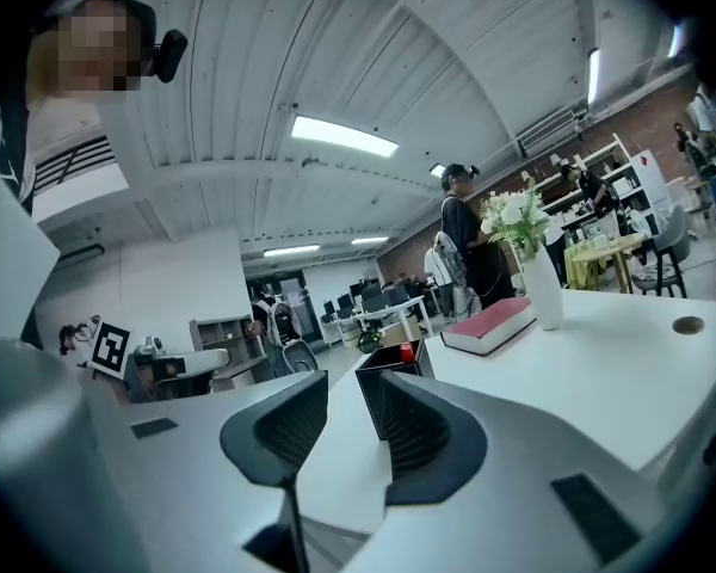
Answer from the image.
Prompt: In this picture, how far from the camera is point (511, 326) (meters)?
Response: 0.35

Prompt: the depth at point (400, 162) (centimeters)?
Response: 258

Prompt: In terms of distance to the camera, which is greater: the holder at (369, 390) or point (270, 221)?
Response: point (270, 221)

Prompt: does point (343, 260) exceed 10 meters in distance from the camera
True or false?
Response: false

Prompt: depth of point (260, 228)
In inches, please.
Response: 119

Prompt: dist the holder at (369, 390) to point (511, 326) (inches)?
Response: 15

